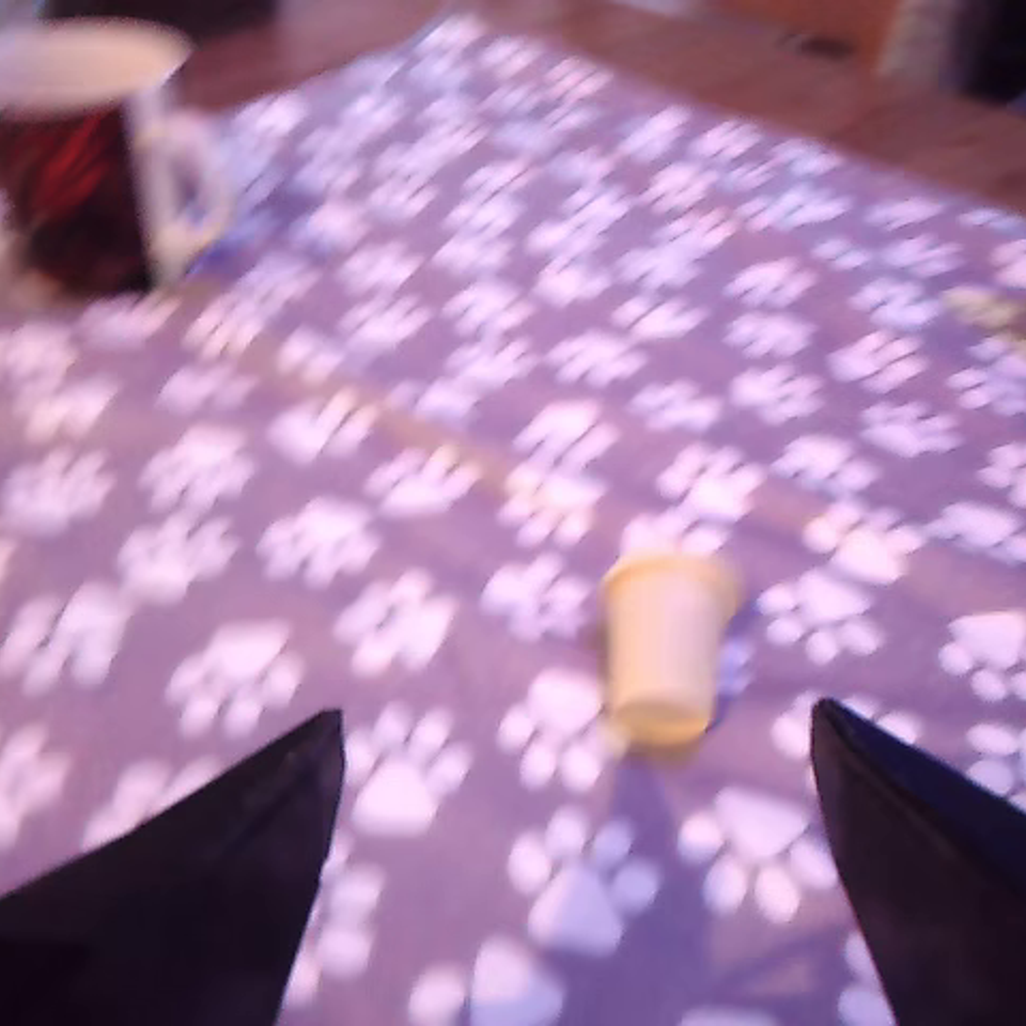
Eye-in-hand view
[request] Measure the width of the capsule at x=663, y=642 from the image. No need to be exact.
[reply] 3 cm
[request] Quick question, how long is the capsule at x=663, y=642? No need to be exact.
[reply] 5 cm
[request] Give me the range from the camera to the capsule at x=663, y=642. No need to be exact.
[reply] 24 cm
